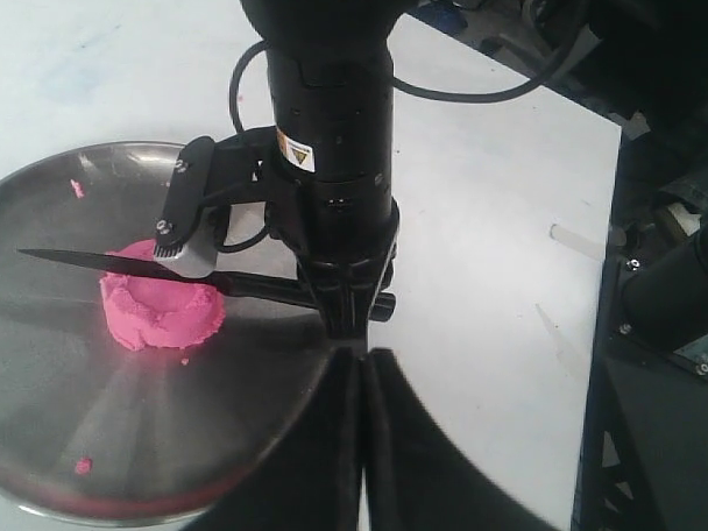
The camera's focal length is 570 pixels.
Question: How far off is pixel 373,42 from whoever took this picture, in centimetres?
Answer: Approximately 21.2 centimetres

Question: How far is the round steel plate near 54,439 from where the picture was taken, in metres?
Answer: Approximately 0.320 metres

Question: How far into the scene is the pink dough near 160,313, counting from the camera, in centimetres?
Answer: Approximately 34.5 centimetres

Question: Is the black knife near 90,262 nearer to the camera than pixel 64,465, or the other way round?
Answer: Pixel 64,465

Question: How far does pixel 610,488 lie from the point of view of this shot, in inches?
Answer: Approximately 16.3 inches

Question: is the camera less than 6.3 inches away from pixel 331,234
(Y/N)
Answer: N

